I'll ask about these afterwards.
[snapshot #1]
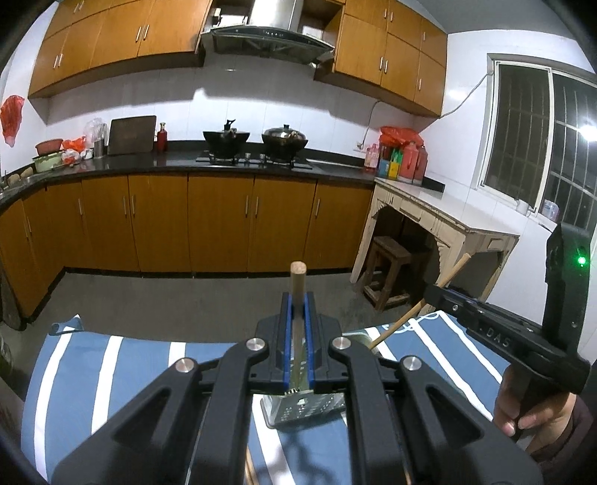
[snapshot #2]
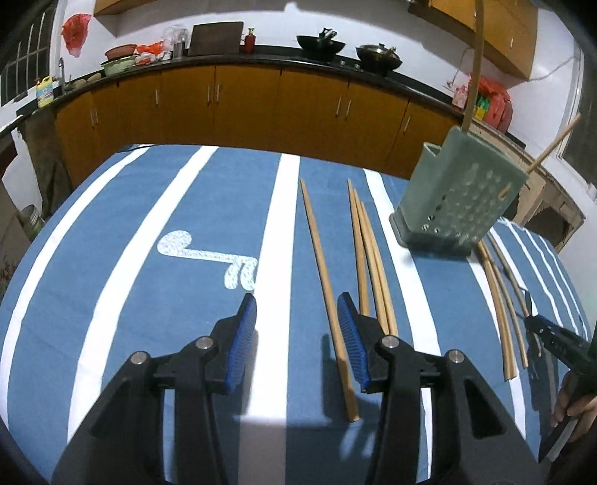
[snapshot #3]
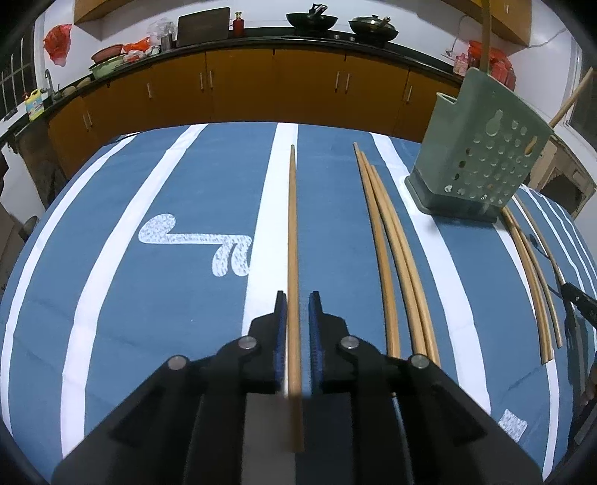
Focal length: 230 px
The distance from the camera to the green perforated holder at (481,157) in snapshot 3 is fourteen centimetres.
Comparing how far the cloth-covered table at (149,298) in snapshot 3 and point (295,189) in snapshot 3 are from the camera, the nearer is the cloth-covered table at (149,298) in snapshot 3.
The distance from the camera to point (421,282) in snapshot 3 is fourteen centimetres.
